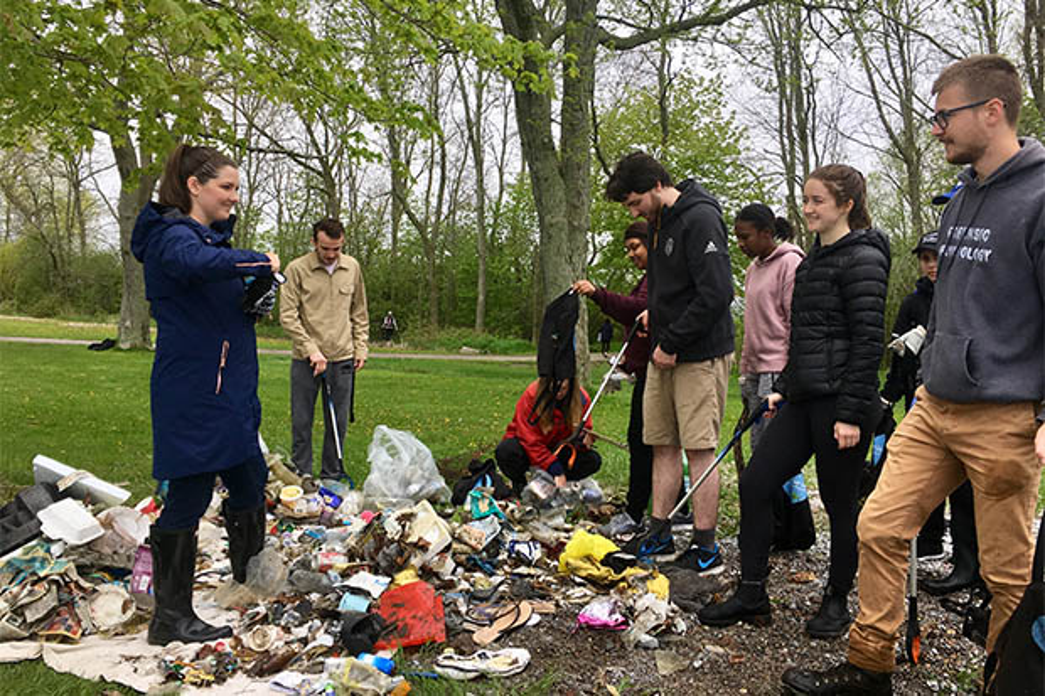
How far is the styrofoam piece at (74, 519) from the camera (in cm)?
385.4
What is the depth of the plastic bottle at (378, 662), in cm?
293.6
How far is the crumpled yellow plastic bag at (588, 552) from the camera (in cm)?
407.4
